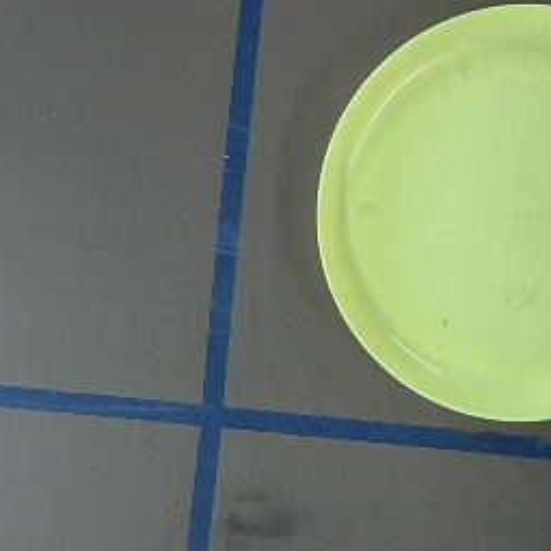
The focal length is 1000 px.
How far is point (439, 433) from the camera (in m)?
0.468
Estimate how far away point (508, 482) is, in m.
0.471
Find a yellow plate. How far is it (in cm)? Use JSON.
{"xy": [523, 206], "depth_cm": 45.8}
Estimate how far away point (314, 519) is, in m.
0.470
